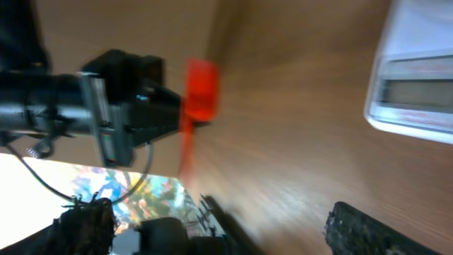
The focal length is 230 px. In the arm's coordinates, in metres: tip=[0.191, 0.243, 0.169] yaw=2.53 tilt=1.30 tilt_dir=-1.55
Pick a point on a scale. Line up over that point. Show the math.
Scale: at (409, 99)
Where the gripper would land: (450, 226)
Error right in the picture: about 0.014 m (as if seen from straight overhead; perspective puts the point's pixel left of the landing spot)
Error up in the picture: about 0.093 m
Picture right, in the arm's axes = (cos(yaw), sin(yaw)) = (cos(2.53), sin(2.53)) = (-0.819, 0.574)
Picture up, in the arm's axes = (-sin(yaw), cos(yaw)) = (-0.574, -0.819)
Move = error right * picture right + error up * picture up = 0.014 * (-0.819, 0.574) + 0.093 * (-0.574, -0.819) = (-0.065, -0.068) m
New position = tip + move = (0.191, 0.243) + (-0.065, -0.068) = (0.126, 0.175) m
Distance to move = sqrt((-0.065)^2 + (-0.068)^2) = 0.094 m
Lined up already (within 0.02 m)? 0.094 >= 0.02, so no
